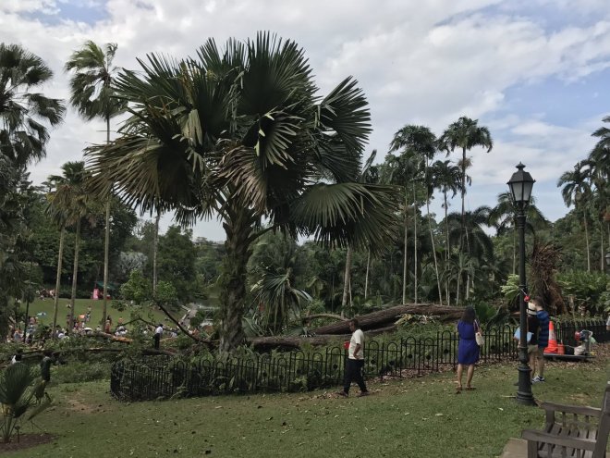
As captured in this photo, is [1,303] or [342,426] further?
[1,303]

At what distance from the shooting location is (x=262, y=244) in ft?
79.9

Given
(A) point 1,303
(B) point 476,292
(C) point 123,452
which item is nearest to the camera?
(C) point 123,452

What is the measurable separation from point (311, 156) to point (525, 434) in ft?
22.2

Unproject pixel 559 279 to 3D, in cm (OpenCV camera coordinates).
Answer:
(1122, 224, 2105)

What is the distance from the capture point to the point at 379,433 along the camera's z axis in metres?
5.76

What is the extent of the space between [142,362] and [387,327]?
269 inches

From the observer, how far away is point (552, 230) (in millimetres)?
77062

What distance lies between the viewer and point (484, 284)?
42031 millimetres

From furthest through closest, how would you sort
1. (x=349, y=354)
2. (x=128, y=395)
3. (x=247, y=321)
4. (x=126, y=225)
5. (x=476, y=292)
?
(x=126, y=225) → (x=476, y=292) → (x=247, y=321) → (x=128, y=395) → (x=349, y=354)

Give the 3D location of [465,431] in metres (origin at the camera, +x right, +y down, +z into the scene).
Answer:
(1.87, 2.36, 5.56)

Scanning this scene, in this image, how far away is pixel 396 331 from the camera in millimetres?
13406

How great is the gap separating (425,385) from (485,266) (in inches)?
1468

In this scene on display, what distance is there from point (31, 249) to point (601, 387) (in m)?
35.7

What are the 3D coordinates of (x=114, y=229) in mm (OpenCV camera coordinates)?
(-26927, 130, 67375)

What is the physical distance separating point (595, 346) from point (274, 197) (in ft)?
33.0

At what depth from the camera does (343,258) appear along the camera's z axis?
44594mm

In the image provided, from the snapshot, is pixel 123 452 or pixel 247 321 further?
pixel 247 321

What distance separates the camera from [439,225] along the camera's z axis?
165 feet

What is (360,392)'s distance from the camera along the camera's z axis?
836cm

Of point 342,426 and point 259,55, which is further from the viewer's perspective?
point 259,55

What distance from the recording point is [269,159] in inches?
318

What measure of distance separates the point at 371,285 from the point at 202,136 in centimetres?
3819
